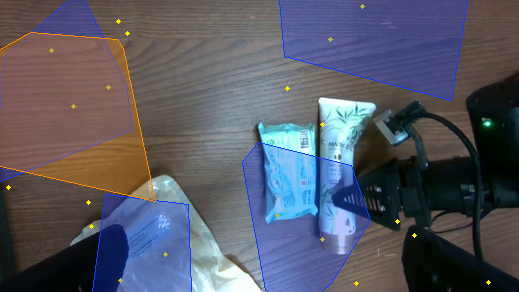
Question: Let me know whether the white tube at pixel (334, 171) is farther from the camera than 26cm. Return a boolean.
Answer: True

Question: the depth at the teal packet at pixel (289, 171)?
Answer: The depth is 35.0cm.

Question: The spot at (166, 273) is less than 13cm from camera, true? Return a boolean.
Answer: False

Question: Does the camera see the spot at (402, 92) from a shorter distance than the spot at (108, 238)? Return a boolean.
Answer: False

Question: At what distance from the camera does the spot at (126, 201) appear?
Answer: It's roughly 32.3cm from the lens.

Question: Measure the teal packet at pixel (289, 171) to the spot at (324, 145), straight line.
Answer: approx 6.0cm

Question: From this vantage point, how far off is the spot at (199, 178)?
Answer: Looks like 35.0cm.

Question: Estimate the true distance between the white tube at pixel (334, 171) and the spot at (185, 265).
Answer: Roughly 22.0cm.

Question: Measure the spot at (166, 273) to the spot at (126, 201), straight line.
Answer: They're about 9.9cm apart.

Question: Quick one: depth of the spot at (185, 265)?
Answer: It's roughly 32.0cm from the lens.

